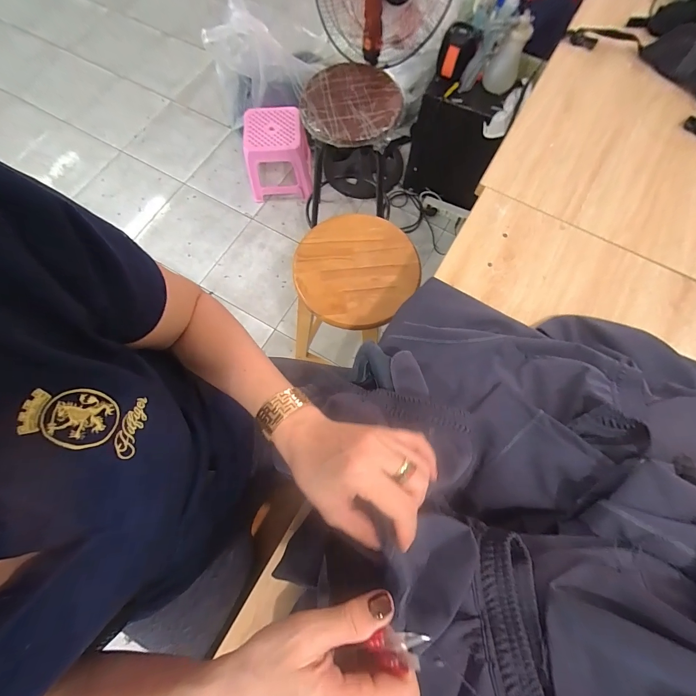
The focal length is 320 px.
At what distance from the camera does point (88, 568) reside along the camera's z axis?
0.20m

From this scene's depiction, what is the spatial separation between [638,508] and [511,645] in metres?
0.18

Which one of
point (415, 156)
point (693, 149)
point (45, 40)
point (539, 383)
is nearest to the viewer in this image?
point (539, 383)

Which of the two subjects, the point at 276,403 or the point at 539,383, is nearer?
the point at 276,403

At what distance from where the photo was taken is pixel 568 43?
67.4 cm

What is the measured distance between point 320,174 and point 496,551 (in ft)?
5.58

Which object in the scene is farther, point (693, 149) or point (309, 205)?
point (309, 205)

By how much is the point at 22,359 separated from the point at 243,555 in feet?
1.26

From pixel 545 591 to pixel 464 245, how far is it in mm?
475

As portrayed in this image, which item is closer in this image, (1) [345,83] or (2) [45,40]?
(1) [345,83]

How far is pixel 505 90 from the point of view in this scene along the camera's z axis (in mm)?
1090

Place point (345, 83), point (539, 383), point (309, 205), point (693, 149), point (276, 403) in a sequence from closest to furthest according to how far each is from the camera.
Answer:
point (276, 403)
point (539, 383)
point (693, 149)
point (345, 83)
point (309, 205)

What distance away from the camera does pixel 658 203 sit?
0.57 m

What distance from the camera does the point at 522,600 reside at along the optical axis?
28.6cm

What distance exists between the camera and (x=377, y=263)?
0.73 metres

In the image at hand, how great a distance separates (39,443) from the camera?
0.17 metres

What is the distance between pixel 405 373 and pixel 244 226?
131.1 cm

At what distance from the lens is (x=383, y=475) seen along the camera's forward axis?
0.23 m

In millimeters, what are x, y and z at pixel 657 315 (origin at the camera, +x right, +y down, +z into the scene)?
(489, -52, 509)

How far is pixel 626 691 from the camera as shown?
0.24 m

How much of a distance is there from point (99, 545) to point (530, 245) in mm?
653

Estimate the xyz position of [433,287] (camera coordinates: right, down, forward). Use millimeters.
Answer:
(141, -101, 536)

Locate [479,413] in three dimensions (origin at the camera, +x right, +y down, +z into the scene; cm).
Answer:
(17.2, 8.5, 42.1)
